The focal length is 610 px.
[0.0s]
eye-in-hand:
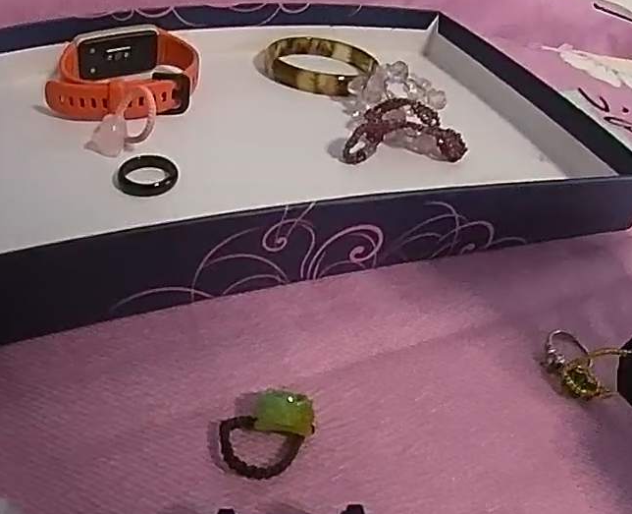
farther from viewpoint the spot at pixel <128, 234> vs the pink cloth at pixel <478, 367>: The pink cloth at pixel <478, 367>
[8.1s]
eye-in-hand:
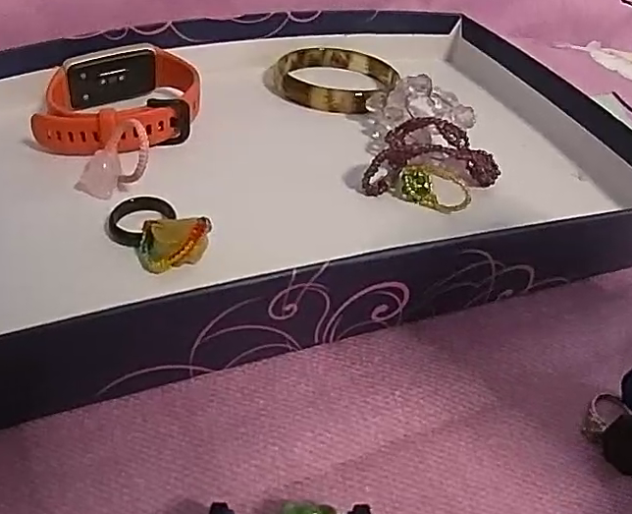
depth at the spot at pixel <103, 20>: 33 centimetres
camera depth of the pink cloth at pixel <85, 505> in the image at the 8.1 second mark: 12 centimetres
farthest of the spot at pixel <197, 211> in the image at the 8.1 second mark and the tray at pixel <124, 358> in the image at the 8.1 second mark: The spot at pixel <197, 211> in the image at the 8.1 second mark
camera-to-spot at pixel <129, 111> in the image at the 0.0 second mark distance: 25 centimetres
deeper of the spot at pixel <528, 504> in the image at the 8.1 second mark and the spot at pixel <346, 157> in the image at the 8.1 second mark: The spot at pixel <346, 157> in the image at the 8.1 second mark
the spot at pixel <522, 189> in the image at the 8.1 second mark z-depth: 24 centimetres
